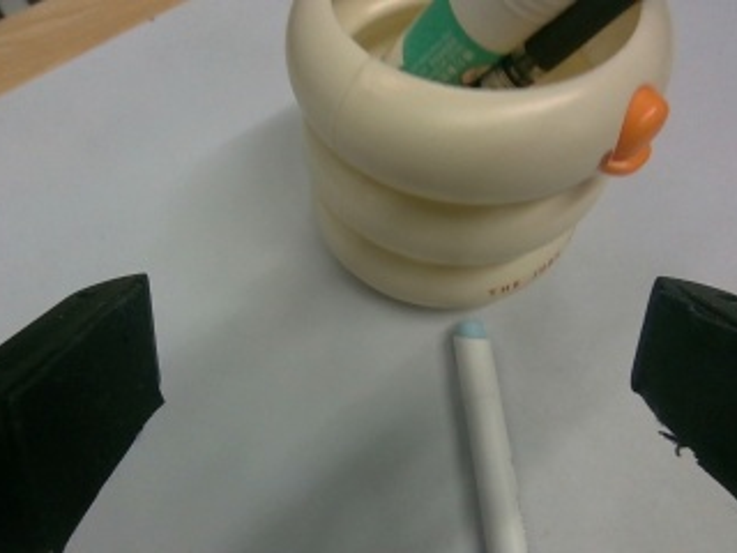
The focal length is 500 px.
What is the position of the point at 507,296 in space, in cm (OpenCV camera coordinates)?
(5.4, 0.8, 19.7)

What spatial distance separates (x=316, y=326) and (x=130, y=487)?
0.277 ft

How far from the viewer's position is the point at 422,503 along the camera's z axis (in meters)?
0.16

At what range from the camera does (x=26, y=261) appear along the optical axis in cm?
20.6

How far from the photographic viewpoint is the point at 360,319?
0.19 meters

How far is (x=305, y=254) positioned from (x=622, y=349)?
0.13m

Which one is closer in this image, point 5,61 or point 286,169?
point 286,169

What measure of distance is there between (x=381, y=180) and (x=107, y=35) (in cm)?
26.8

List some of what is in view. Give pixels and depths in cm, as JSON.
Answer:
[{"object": "holder", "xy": [457, 162], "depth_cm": 11.7}]

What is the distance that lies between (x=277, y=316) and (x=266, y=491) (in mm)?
63

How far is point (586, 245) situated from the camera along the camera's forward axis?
20.7 cm

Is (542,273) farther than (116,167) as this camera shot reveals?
No

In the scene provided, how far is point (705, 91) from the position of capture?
247 mm

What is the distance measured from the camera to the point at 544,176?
120 millimetres

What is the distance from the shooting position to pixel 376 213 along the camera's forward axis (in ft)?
0.48

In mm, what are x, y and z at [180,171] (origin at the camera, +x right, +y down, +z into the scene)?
(-86, -48, 227)

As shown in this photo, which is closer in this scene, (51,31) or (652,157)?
(652,157)

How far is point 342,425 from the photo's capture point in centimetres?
17.4
